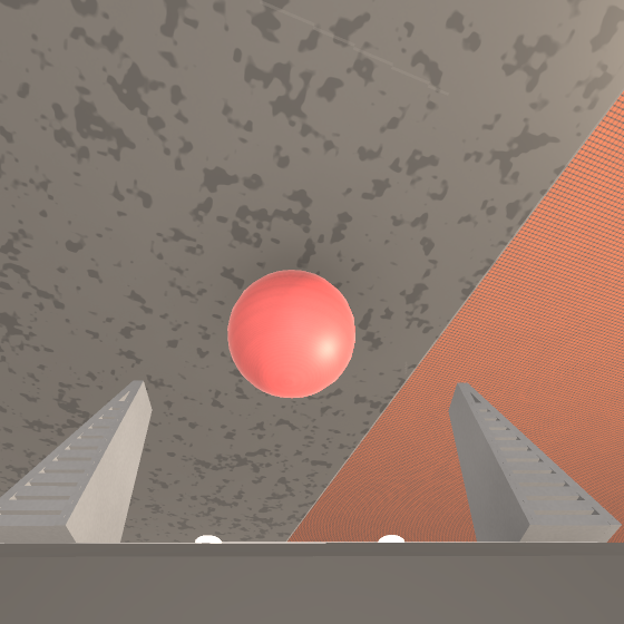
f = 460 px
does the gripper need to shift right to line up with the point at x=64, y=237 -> nope
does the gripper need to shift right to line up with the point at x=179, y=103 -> nope
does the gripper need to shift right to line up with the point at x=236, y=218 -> nope
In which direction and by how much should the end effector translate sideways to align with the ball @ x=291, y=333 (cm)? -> left 0.3
